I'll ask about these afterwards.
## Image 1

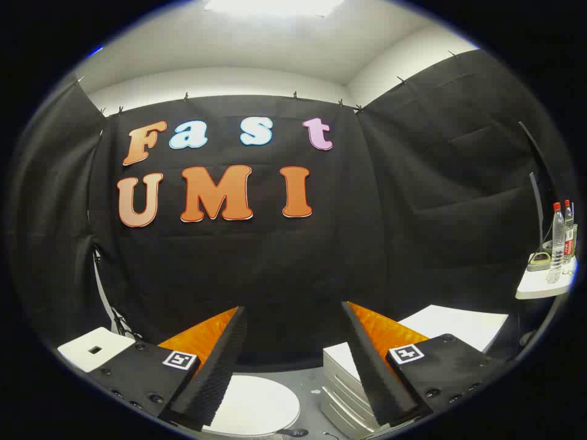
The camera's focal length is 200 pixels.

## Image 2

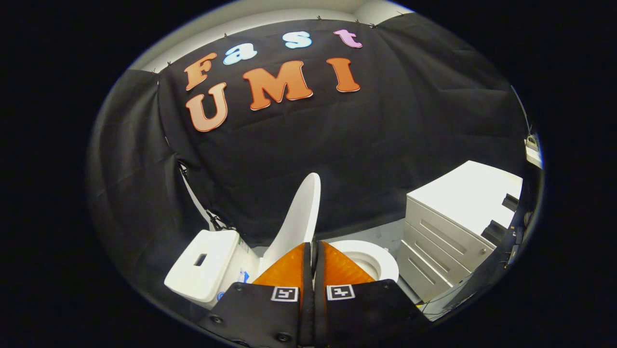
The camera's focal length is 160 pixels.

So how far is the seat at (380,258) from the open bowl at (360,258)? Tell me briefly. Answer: Estimated: 5.3 in.
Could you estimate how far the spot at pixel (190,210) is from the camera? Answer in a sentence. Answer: It's 42.0 in away.
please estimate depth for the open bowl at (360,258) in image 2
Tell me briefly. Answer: Close to 25.0 in.
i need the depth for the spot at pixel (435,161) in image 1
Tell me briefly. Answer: Somewhere near 36.1 in.
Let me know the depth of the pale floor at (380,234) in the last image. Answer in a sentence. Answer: It's about 60.8 in away.
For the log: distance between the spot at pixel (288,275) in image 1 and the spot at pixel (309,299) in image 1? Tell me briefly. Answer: roughly 9.3 in
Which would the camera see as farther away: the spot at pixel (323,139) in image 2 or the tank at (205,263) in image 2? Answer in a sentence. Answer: That's the spot at pixel (323,139) in image 2.
